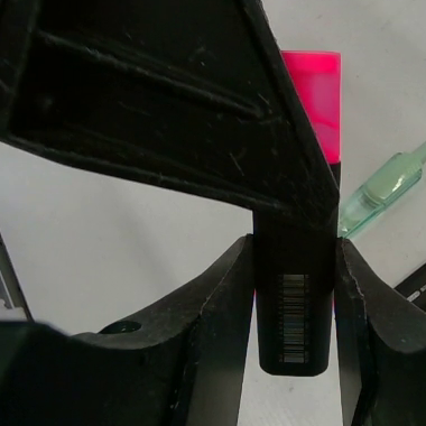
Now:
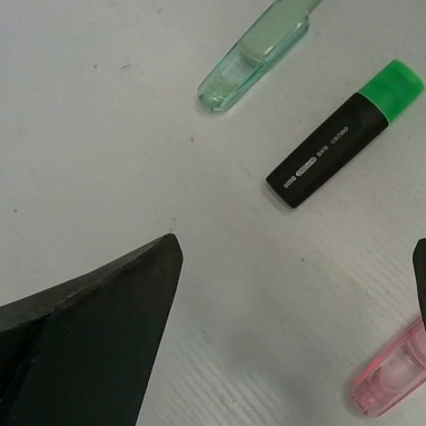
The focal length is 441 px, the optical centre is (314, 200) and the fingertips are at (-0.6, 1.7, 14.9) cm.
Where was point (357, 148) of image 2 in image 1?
out of view
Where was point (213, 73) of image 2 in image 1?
[342, 210]
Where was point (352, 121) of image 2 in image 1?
out of view
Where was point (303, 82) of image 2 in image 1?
[412, 222]
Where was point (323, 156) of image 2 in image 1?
out of view
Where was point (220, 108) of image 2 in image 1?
[345, 236]
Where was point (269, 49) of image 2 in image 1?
[388, 195]
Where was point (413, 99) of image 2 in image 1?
out of view
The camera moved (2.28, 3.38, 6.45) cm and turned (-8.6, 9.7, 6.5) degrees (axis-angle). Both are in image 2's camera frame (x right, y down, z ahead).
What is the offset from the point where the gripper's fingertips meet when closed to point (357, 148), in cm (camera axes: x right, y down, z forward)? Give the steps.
Same point in image 1: out of view, so can't triangulate
Estimated depth ≈ 24.7 cm
Right of the camera = (x - centre x) · depth / focal length = (357 - 314) · 24.7 / 441 = 2.4 cm
Down from the camera = (y - centre y) · depth / focal length = (148 - 200) · 24.7 / 441 = -2.9 cm
Offset = (right, down, depth) - fingertips = (2.4, -2.9, 24.7) - (-0.6, 1.7, 14.9) = (3.0, -4.6, 9.8) cm
Between the fingers? no
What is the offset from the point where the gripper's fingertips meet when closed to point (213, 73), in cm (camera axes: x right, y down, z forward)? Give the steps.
Same point in image 1: (342, 210)
Lens distortion: small
Without the rotation = (342, 210) rotated by (8.6, -9.7, -6.5) degrees = (264, 144)
Disparity in y = 144 - 73 = 71 px
Pixels from centre = 144 - 200 = -56 px
Depth = (focal length · move down - pixels from centre · move ahead) / disparity = (441 · 3.38 - (-56) · 6.45) / 71 = (1490.58 - (-361.2)) / 71 = 1851.78 / 71 = 26.1 cm
Right of the camera = (x - centre x) · depth / focal length = (213 - 314) · 26.1 / 441 = -6.0 cm
Down from the camera = (y - centre y) · depth / focal length = (73 - 200) · 26.1 / 441 = -7.5 cm
Offset = (right, down, depth) - fingertips = (-6.0, -7.5, 26.1) - (-0.6, 1.7, 14.9) = (-5.4, -9.2, 11.2) cm
Between the fingers? no
